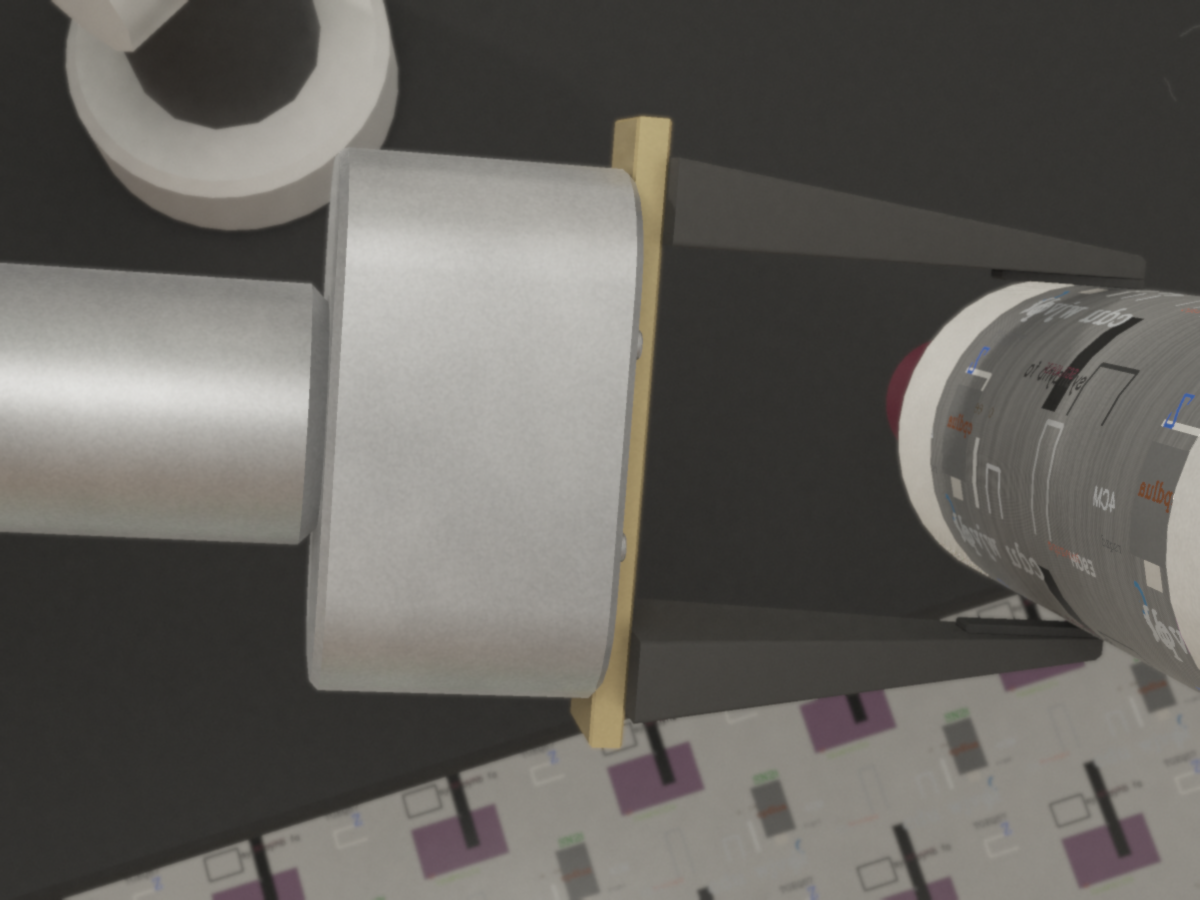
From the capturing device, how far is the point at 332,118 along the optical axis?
1.983 ft

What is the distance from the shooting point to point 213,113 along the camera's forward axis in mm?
592

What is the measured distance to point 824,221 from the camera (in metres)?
0.322

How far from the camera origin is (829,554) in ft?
1.978

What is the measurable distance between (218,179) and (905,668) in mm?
336

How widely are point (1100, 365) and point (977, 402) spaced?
39 millimetres

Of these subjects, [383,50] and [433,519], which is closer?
[433,519]

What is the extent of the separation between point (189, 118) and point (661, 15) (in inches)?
6.53

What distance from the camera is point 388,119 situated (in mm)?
633

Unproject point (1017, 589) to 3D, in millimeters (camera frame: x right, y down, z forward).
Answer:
(78, 26, 354)

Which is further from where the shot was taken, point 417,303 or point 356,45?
point 356,45

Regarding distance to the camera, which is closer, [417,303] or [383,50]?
[417,303]

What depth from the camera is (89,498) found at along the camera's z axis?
0.999ft

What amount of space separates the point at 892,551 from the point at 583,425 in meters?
0.313

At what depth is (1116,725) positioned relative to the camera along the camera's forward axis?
4.789 feet

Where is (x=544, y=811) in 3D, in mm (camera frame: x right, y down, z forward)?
(-42, 274, 1441)

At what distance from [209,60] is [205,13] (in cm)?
2.7

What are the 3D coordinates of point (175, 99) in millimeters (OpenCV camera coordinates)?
(-131, -109, 588)

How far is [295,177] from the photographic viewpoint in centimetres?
60.2

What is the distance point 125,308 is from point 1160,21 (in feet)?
1.501

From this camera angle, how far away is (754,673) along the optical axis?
0.330 m
